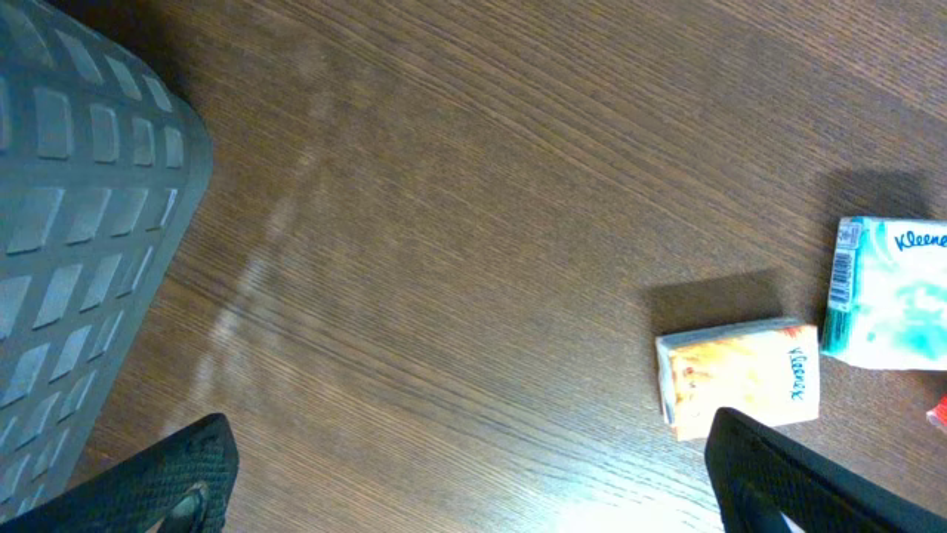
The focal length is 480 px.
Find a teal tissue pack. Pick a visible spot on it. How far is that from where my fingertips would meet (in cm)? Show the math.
Where the fingertips would meet: pixel (470, 437), depth ≈ 9.5 cm
Teal tissue pack: pixel (885, 317), depth ≈ 23.8 cm
Ahead = object depth - fingertip depth = 23.8 - 9.5 = 14.3 cm
Right of the fingertips ≈ 20.6 cm
Down from the fingertips ≈ -0.9 cm
Distance = √(ahead² + right² + down²) = √(14.3² + 20.6² + (-0.9)²) = 25.1 cm
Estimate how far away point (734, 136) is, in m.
0.257
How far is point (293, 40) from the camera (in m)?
0.262
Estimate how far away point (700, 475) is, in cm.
28.3
